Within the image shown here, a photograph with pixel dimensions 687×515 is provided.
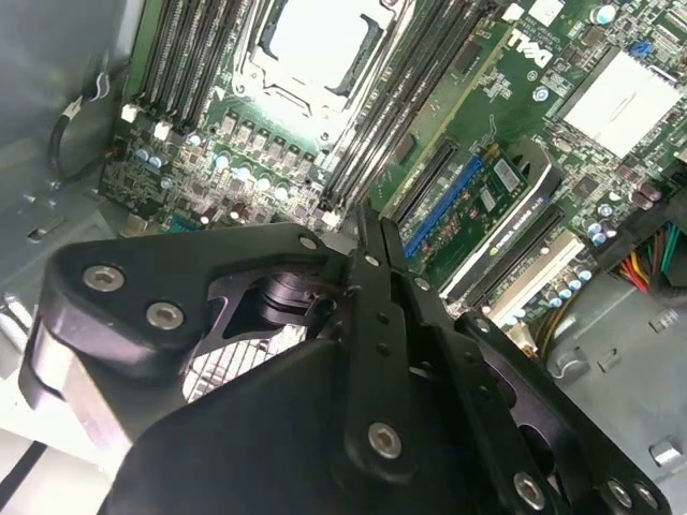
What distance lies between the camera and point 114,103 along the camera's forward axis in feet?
0.835

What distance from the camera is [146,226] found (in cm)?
28.0

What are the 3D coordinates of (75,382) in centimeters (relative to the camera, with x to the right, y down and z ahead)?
(-4.5, 2.2, 7.2)

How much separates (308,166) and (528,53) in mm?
137

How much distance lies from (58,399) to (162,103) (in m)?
0.216

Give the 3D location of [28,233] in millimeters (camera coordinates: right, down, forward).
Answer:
(-154, -10, 206)

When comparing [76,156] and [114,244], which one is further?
[76,156]

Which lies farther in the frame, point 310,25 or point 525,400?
point 310,25

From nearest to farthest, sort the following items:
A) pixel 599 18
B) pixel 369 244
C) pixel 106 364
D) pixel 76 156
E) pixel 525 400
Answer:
pixel 106 364
pixel 525 400
pixel 369 244
pixel 599 18
pixel 76 156

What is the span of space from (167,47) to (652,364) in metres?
0.321

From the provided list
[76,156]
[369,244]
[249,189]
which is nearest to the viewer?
[369,244]

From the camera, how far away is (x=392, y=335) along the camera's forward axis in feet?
0.303

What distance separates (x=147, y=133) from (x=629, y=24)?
27.7 cm

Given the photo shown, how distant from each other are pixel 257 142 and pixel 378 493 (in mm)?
228

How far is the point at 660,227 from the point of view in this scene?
0.245m

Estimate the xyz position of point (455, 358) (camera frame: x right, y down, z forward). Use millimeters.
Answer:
(25, 23, 94)

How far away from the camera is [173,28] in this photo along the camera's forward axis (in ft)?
0.758

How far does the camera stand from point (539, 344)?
0.308 metres

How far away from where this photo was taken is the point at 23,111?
0.184 meters

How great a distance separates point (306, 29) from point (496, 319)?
223 millimetres

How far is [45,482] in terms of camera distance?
139.9 cm

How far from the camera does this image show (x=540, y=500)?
0.217 ft
